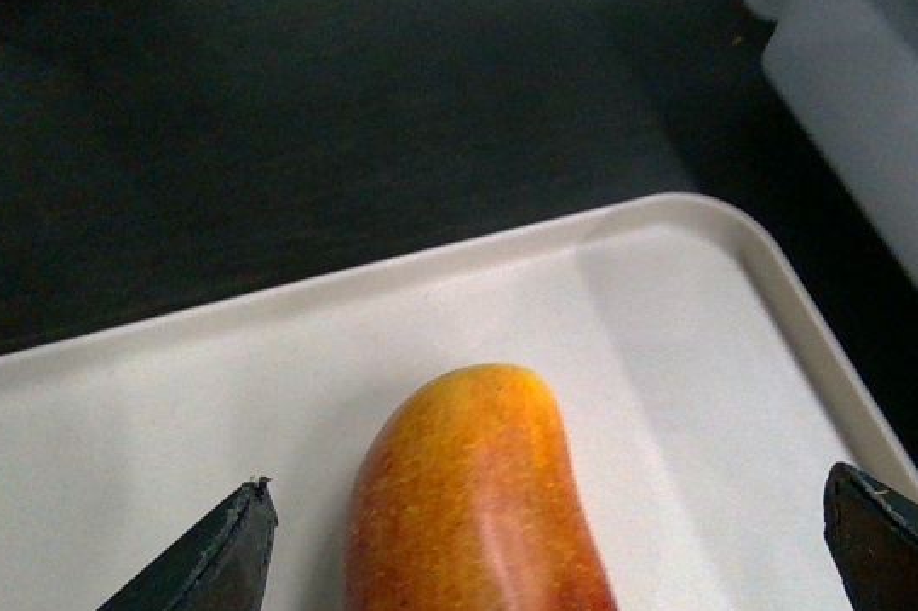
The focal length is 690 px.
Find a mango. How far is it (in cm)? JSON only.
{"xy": [481, 606], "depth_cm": 13.8}
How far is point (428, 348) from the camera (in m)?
0.227
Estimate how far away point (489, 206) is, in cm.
25.6
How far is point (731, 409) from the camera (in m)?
0.220
